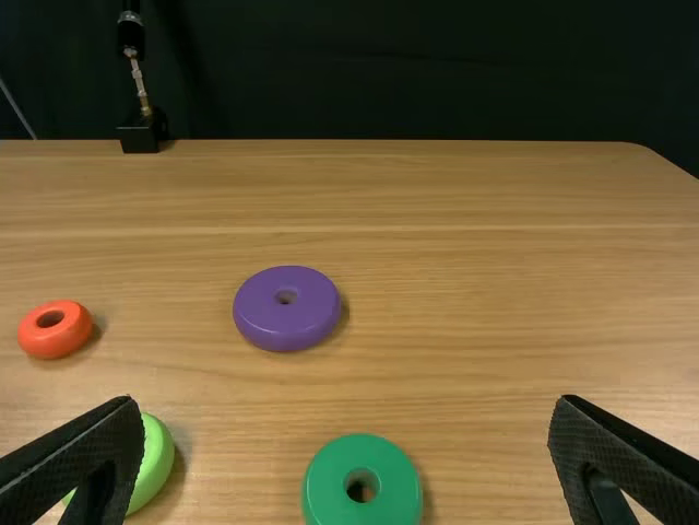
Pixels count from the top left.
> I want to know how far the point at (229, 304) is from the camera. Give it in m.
around 0.328 m
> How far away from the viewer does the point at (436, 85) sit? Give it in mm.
around 638 mm
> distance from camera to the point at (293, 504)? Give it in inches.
around 8.4 in
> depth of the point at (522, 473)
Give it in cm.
around 22.8 cm
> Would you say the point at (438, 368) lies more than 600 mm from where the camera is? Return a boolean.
false
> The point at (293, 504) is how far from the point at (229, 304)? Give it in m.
around 0.160 m
